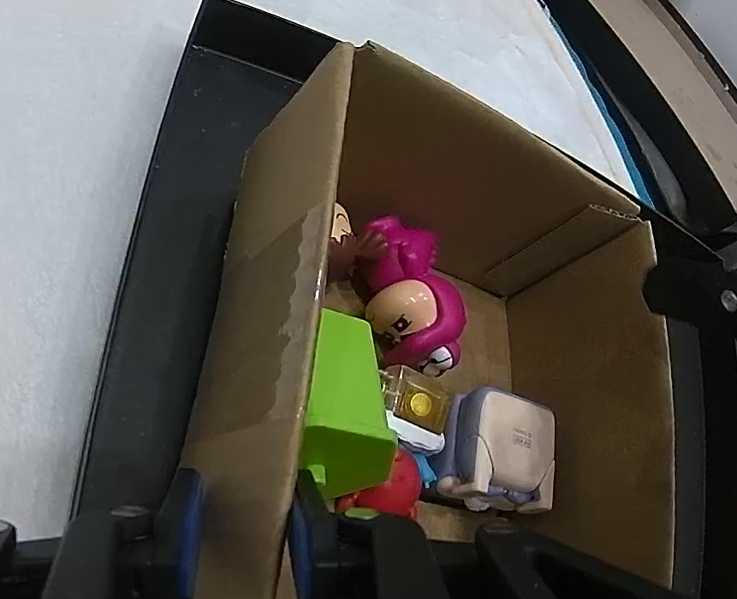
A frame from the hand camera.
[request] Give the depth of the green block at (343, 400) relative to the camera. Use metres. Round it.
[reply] 0.17
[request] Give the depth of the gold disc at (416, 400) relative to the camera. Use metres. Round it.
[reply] 0.22
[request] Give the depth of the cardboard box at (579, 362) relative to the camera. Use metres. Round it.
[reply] 0.24
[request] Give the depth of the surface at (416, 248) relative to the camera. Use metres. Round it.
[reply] 0.24
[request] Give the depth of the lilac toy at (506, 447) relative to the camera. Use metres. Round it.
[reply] 0.22
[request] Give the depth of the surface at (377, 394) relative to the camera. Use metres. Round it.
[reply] 0.18
